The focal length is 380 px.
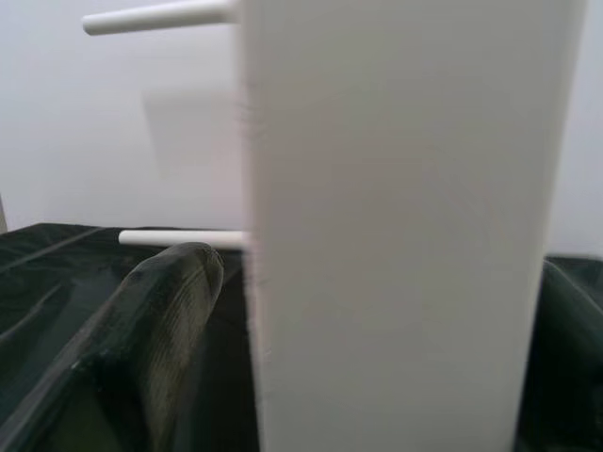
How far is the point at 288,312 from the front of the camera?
61 millimetres

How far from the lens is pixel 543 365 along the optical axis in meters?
0.062

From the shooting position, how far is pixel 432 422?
6.3 cm

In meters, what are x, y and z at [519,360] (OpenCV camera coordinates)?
(0.036, 0.023, 0.062)

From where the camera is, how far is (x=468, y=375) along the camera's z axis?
6.1cm

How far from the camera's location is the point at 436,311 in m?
0.060

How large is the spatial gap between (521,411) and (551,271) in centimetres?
2.5

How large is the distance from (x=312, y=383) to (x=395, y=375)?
0.014 m

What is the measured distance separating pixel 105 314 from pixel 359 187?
0.045 metres

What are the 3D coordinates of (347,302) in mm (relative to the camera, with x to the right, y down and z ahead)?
(7, 13, 60)

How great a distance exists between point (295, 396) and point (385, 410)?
1.5 cm

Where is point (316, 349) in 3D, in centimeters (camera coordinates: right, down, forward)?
(0.2, 2.1, 6.2)

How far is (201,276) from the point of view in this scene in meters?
0.084

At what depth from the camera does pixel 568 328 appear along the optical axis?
0.193ft

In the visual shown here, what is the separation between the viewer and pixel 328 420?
0.065 m

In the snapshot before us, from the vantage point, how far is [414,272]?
0.194 ft

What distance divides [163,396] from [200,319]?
2.1 cm
